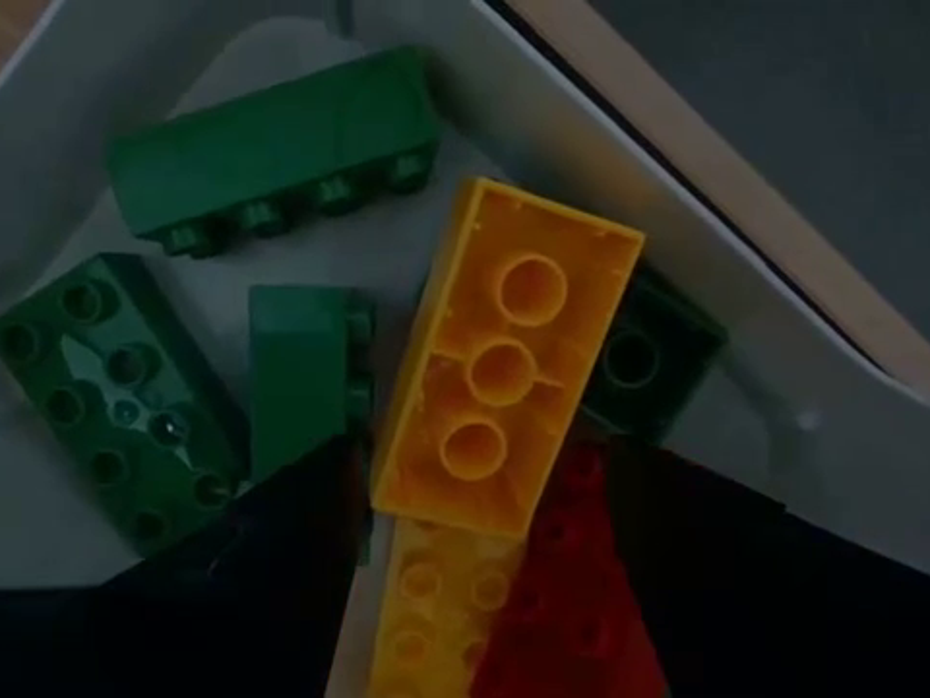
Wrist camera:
Q: Please indicate whether the robot's gripper is to the left or right of the red brick at <580, 582> in the image. Format: JSON
A: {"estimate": "left"}
Q: In camera-relative terms, what left/right, up/down and forward/back movement carries the long yellow brick at <506, 363> to the position of the red brick at <580, 582>? (Unit: inches) Positive means right and down and forward. Format: JSON
A: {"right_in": 0.7, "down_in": 1.8, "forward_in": 0.7}
